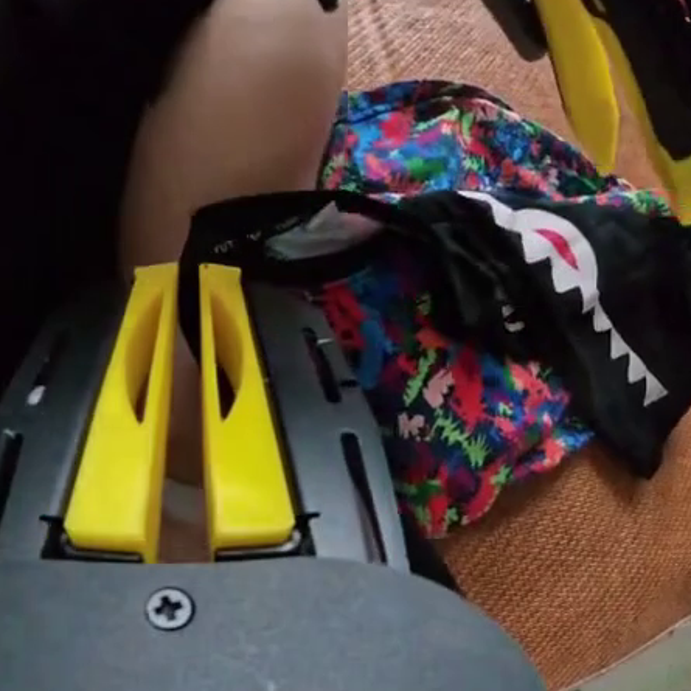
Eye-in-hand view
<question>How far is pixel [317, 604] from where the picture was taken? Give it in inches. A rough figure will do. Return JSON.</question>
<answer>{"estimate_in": 2}</answer>
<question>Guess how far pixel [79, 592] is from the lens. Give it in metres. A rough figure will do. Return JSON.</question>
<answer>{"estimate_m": 0.04}</answer>
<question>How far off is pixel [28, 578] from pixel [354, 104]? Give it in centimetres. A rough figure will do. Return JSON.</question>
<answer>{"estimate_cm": 38}</answer>
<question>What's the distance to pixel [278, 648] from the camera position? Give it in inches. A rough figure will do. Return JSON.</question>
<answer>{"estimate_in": 2}</answer>
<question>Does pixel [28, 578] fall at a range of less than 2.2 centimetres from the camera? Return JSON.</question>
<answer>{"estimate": false}</answer>
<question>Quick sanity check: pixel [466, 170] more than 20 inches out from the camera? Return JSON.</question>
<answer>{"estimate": false}</answer>
